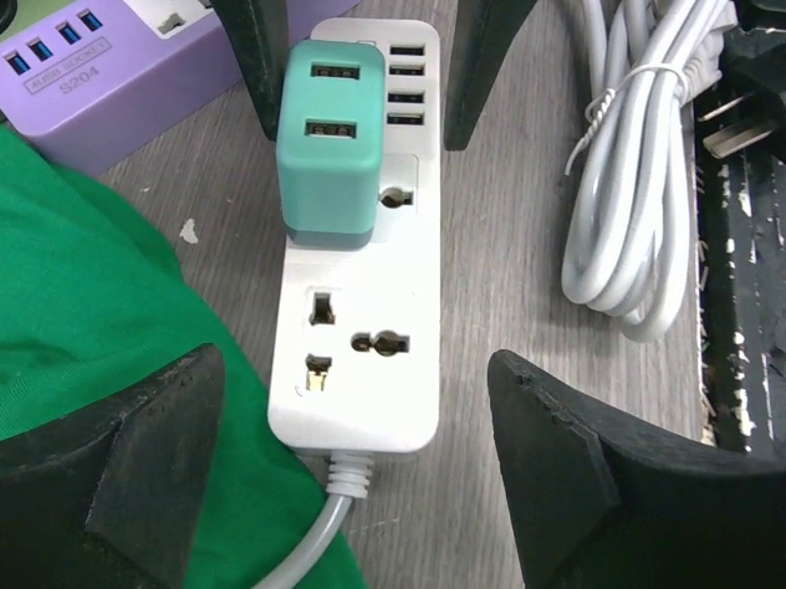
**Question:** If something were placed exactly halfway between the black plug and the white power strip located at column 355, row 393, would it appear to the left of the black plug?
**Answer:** Yes

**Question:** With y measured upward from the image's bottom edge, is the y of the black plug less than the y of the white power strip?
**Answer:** No

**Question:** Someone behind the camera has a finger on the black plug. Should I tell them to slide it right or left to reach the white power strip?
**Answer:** Left

